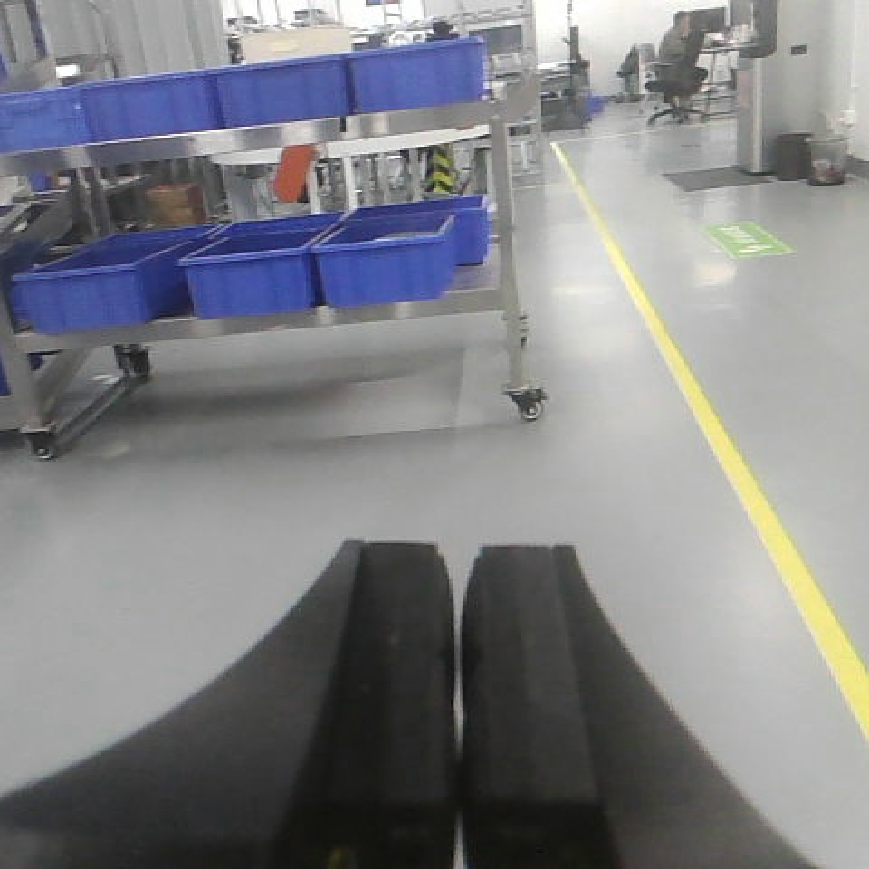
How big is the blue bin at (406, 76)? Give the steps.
Physical span ≈ 34.6 cm
Endpoints: (351, 83), (484, 68)
Apparent span = √((484 − 351)² + (83 − 68)²) = 134 px
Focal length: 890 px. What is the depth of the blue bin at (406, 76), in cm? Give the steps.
Depth = focal length × physical span / apparent span = 890 × 34.6 / 134 = 229.8 cm
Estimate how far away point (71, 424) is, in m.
2.798
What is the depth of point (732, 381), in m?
2.606
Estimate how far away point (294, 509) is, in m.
2.157
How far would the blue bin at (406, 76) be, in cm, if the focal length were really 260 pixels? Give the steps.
Depth = focal length × physical span / apparent span = 260 × 34.6 / 134 = 67.1 cm
